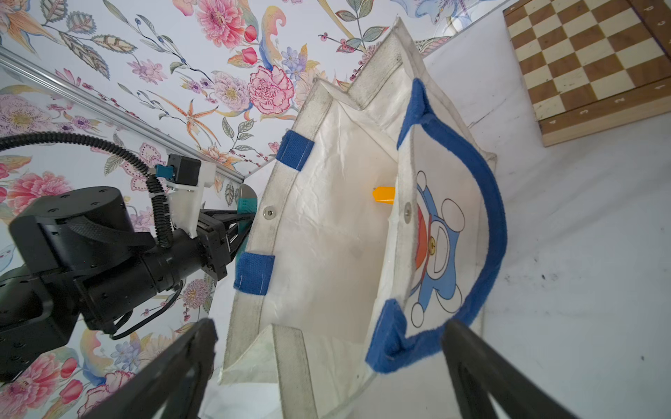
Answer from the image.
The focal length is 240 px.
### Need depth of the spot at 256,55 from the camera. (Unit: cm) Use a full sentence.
From the viewpoint of this photo, the spot at 256,55 is 59.5 centimetres away.

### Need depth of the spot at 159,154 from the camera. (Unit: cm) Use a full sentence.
From the viewpoint of this photo, the spot at 159,154 is 84.1 centimetres away.

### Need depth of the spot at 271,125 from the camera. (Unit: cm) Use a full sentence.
From the viewpoint of this photo, the spot at 271,125 is 77.6 centimetres away.

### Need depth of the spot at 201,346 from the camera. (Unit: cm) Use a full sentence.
From the viewpoint of this photo, the spot at 201,346 is 8.9 centimetres away.

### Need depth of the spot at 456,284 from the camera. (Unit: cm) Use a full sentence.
From the viewpoint of this photo, the spot at 456,284 is 28.8 centimetres away.

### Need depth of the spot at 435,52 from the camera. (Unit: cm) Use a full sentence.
From the viewpoint of this photo, the spot at 435,52 is 49.3 centimetres away.

